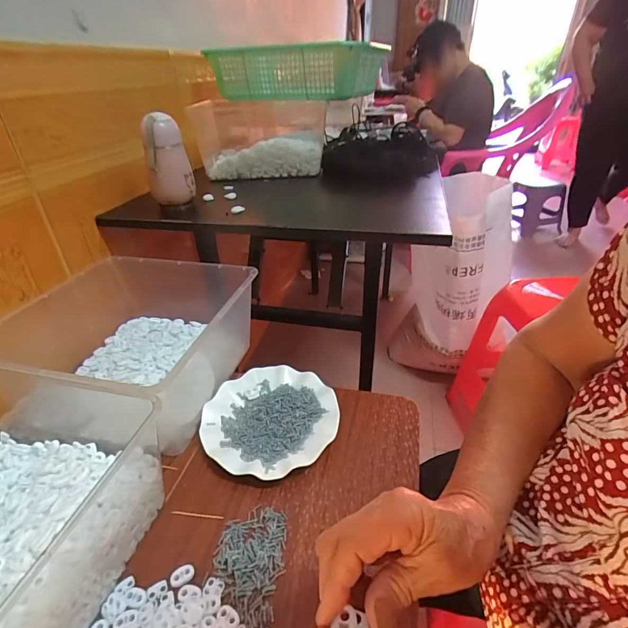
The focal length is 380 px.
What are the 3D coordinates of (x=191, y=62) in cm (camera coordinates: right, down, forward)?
(-31.0, -63.9, 95.4)

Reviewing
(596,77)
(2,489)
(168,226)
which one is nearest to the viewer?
(2,489)

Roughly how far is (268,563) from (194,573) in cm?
7.4

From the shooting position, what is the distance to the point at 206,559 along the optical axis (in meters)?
0.388

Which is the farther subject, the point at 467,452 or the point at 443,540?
the point at 467,452

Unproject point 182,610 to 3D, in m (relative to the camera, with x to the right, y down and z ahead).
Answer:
(-0.120, 0.271, 0.342)

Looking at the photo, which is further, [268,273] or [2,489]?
[268,273]

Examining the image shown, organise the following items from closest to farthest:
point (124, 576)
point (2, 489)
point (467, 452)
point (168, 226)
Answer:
1. point (467, 452)
2. point (124, 576)
3. point (2, 489)
4. point (168, 226)

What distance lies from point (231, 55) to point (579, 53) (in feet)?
7.202

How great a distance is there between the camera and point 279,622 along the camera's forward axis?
34.0cm

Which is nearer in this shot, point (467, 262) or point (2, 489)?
point (2, 489)

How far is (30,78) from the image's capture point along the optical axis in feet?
1.861

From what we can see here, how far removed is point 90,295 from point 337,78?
2.141ft

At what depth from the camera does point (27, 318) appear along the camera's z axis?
55.5 centimetres

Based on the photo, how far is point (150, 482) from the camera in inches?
15.71

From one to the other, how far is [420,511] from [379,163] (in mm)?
803

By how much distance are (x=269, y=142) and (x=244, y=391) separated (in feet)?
1.897

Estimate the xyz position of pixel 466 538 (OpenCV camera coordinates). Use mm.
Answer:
(97, 142, 238)

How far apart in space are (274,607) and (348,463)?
17.3cm

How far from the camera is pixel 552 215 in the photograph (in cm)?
247.1

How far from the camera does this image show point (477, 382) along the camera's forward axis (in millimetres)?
1256

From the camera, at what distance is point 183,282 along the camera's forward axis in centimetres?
69.4

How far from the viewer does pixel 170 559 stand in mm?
391
